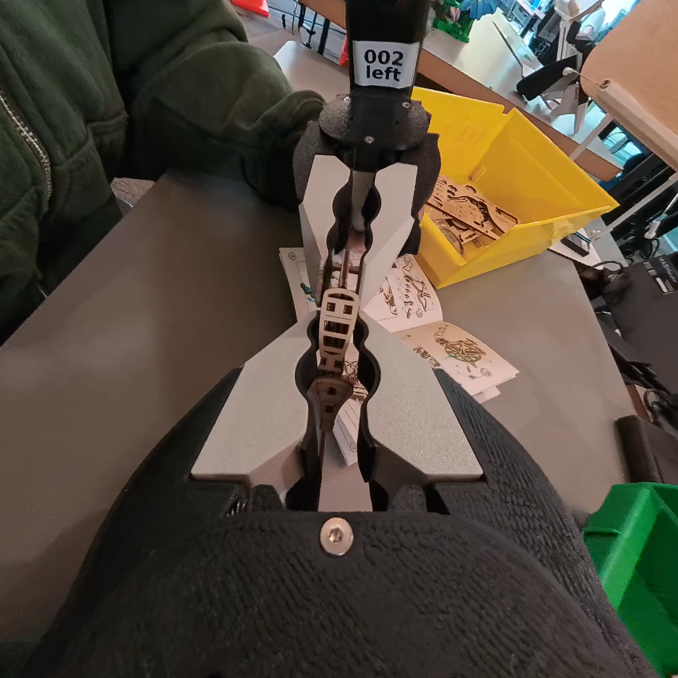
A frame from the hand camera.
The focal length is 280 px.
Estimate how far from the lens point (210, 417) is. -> About 78 millimetres.
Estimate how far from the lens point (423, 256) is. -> About 302 millimetres.
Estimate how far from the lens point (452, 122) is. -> About 383 millimetres.
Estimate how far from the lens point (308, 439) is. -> About 72 millimetres.
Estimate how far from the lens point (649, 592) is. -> About 228 millimetres.
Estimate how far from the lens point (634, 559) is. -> About 181 millimetres.
